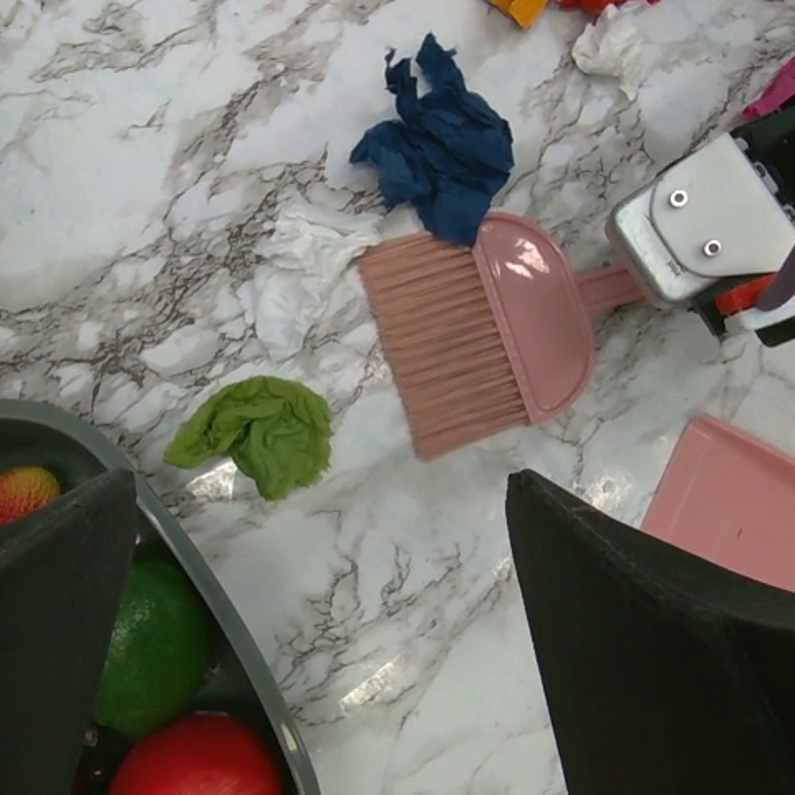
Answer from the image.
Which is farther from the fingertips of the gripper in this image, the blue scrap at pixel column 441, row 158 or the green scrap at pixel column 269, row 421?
The blue scrap

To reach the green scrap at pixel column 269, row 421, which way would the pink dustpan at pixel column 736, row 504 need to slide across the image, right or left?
Left

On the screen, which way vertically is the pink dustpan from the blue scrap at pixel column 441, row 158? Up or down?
Down

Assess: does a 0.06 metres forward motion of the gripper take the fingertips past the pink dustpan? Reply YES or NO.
NO

